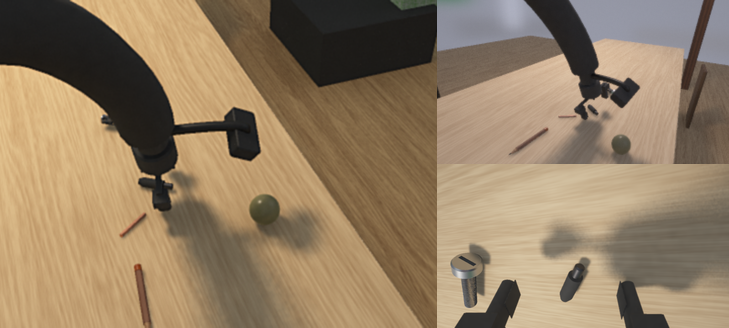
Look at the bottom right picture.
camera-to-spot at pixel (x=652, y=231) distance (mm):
115
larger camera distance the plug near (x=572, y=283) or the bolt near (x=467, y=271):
bolt
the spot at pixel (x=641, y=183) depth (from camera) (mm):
102
